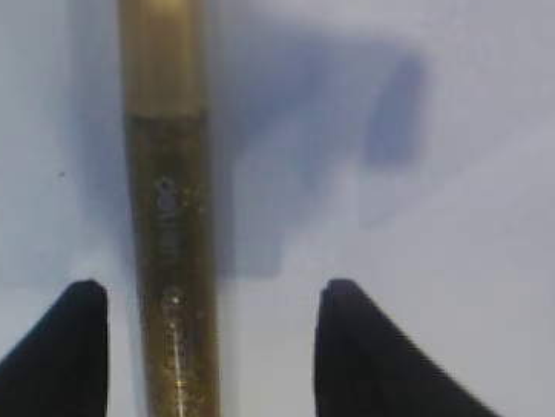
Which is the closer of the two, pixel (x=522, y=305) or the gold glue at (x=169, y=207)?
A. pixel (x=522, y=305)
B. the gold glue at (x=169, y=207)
B. the gold glue at (x=169, y=207)
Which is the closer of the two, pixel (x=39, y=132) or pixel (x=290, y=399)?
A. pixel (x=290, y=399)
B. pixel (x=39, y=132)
B. pixel (x=39, y=132)
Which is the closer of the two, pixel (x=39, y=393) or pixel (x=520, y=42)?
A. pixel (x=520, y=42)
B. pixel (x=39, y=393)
B. pixel (x=39, y=393)
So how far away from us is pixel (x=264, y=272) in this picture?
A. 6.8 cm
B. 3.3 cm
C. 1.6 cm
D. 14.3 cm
D. 14.3 cm
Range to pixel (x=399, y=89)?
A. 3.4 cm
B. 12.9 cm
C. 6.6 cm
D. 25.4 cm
B. 12.9 cm
